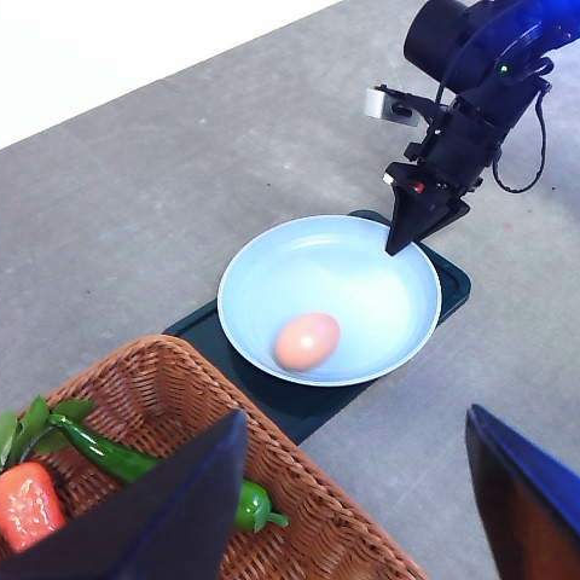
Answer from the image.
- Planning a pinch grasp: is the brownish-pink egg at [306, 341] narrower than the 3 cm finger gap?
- no
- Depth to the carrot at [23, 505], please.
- 33.6 cm
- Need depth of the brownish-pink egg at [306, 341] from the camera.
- 45.5 cm
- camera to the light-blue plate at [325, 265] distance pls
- 55.8 cm
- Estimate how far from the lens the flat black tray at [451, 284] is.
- 54.8 cm
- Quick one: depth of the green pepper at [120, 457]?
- 38.3 cm
